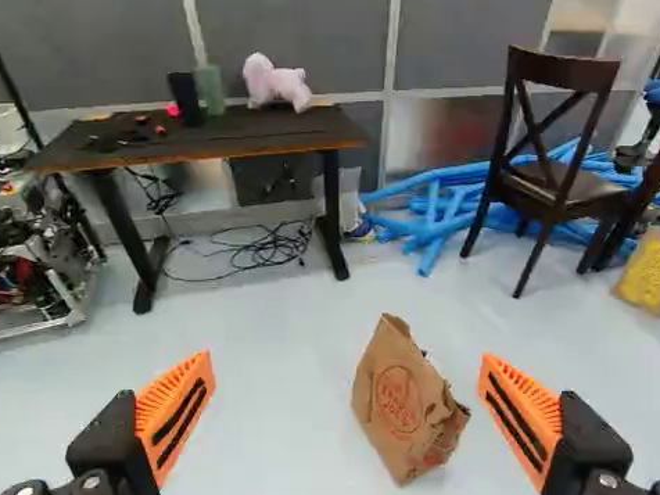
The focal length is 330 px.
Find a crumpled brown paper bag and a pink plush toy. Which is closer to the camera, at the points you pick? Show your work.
Crumpled brown paper bag: at (406, 404), depth ≈ 88.4 cm
Pink plush toy: at (275, 81), depth ≈ 140.9 cm
Compare the depths: 88.4 < 140.9
Closer: crumpled brown paper bag
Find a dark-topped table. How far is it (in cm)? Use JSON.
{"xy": [237, 139], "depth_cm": 115.2}
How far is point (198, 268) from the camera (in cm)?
166.6
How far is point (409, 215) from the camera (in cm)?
202.9
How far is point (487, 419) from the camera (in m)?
1.065
